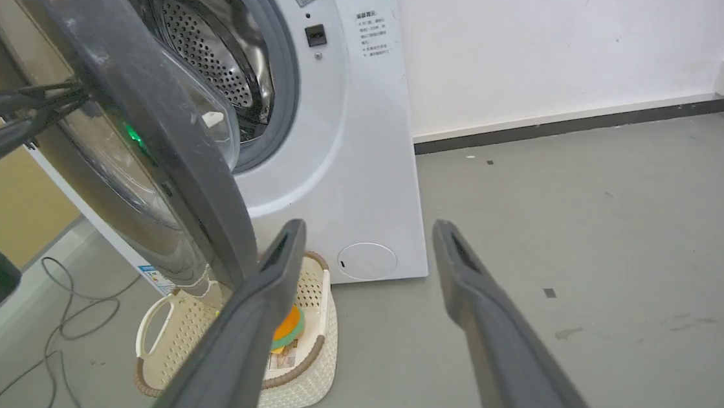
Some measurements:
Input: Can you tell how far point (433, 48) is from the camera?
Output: 84.2 centimetres
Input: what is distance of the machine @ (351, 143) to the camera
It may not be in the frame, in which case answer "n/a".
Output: 45.1 centimetres
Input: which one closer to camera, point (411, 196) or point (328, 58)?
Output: Point (328, 58)
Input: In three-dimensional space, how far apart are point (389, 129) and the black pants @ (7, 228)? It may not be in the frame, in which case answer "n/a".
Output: n/a
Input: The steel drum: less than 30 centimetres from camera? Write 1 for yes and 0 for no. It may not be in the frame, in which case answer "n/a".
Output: 0
